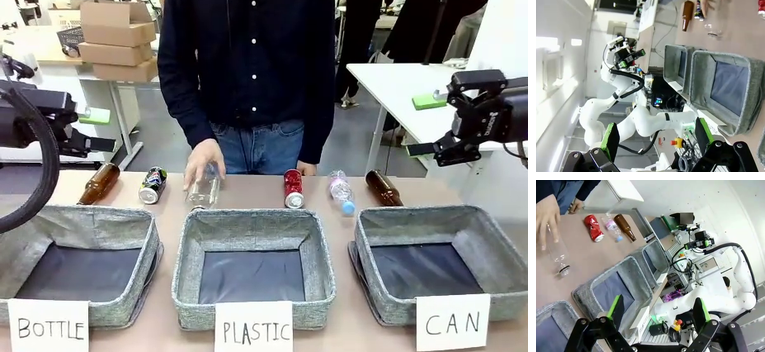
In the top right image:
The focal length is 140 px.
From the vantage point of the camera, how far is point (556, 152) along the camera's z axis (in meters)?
2.725

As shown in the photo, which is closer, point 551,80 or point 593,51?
point 551,80

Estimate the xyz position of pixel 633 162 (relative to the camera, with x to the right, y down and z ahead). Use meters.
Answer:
(-0.470, 2.091, 3.553)

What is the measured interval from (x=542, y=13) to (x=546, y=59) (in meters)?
0.933

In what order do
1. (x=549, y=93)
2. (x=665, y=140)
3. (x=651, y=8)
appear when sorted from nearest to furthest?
(x=651, y=8), (x=549, y=93), (x=665, y=140)

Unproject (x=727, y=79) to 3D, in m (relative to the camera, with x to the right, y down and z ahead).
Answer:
(0.283, -0.026, 0.479)

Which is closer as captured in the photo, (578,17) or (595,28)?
(578,17)

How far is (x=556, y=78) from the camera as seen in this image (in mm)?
2924

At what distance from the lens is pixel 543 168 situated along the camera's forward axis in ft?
6.510

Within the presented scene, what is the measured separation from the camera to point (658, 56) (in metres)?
2.036

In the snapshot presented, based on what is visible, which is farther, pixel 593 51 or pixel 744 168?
pixel 593 51

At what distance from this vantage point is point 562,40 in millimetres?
3044

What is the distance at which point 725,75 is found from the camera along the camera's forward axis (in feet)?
1.606

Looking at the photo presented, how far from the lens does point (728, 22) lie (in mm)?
480

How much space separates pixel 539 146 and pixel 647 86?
7.974 ft

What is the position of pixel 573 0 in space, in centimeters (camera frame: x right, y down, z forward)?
(-215.8, -239.5, 314.1)

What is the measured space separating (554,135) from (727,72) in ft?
12.017

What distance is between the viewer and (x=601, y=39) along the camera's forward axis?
5277 mm

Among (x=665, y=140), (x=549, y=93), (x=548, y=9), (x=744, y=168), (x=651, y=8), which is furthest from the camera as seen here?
(x=665, y=140)

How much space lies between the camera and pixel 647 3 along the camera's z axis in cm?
211.9

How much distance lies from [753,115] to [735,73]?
0.539ft

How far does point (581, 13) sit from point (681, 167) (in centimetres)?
492.5

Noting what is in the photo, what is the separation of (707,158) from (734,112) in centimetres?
42.9
